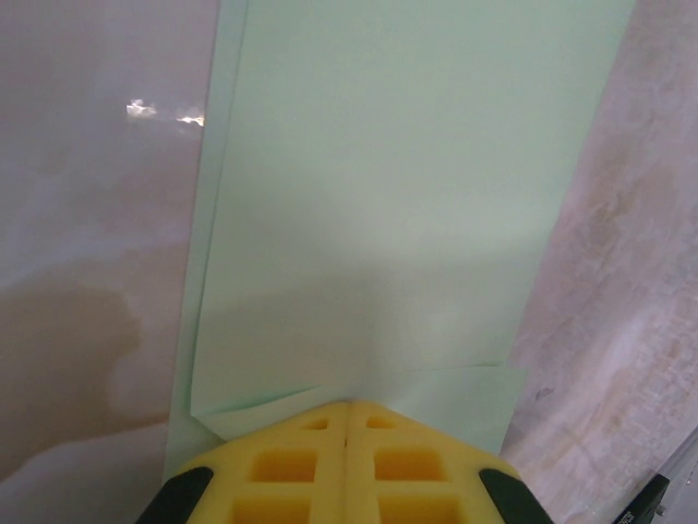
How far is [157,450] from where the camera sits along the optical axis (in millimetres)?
69

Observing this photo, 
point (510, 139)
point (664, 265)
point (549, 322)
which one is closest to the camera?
point (510, 139)

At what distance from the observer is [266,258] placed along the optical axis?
2.64 inches

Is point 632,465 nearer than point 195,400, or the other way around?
point 195,400

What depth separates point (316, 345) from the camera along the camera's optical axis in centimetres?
8.0

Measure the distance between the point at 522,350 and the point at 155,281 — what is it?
0.116 meters

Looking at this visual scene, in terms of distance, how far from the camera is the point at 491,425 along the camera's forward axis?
137 mm

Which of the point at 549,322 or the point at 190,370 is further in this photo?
the point at 549,322

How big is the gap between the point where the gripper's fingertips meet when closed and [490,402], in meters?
0.059

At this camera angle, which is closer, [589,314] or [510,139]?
[510,139]

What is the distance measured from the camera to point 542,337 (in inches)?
5.53

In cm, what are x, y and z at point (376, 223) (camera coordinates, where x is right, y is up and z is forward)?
(0.6, 0.8, 7.8)

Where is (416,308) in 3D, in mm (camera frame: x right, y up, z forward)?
(16, -9, 94)

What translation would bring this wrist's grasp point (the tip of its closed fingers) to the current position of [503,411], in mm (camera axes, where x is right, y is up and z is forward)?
(52, -13, 46)

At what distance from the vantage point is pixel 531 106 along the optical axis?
3.72 inches

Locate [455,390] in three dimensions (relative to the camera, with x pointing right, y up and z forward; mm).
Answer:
(31, -34, 116)

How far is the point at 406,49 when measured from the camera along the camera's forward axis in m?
0.070

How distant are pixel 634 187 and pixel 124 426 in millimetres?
161

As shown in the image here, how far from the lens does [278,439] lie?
0.238ft

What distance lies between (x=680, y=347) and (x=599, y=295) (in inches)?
6.87

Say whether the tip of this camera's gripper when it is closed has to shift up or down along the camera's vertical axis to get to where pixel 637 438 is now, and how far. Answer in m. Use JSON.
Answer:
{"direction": "down", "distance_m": 0.084}

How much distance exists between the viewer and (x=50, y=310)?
0.052 metres

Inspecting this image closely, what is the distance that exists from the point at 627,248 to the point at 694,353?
0.222 metres

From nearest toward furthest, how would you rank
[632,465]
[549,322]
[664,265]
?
[549,322] → [664,265] → [632,465]

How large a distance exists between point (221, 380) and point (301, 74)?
0.049m

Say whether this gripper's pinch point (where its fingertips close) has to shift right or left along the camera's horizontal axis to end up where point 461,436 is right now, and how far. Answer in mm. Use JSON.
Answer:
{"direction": "right", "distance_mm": 35}
